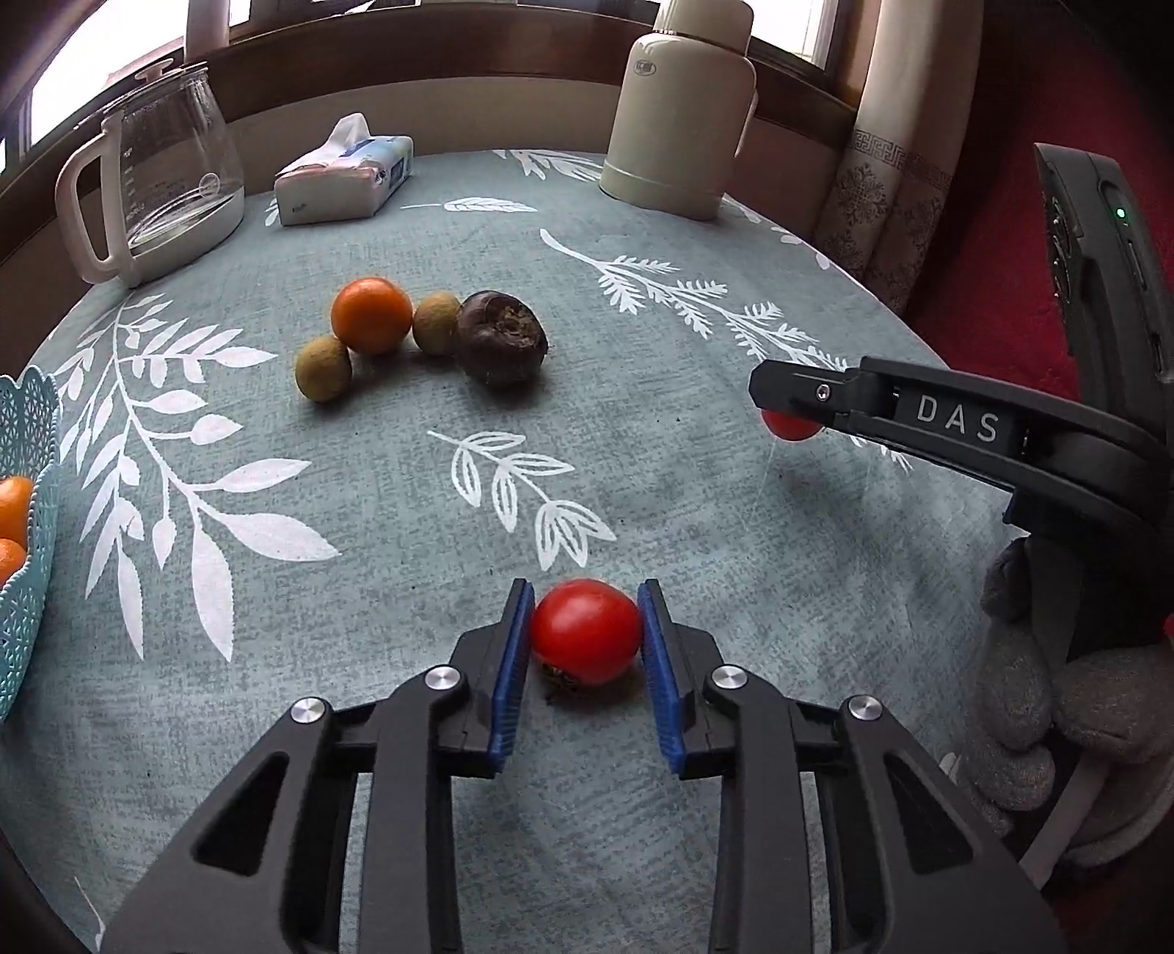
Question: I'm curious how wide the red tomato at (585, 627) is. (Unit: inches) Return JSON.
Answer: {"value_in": 1.1}

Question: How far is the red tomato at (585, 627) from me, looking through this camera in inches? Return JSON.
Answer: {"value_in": 4.1}

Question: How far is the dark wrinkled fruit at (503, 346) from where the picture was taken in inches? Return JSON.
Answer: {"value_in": 6.6}

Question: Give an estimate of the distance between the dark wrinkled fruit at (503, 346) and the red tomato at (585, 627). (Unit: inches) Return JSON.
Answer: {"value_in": 4.4}

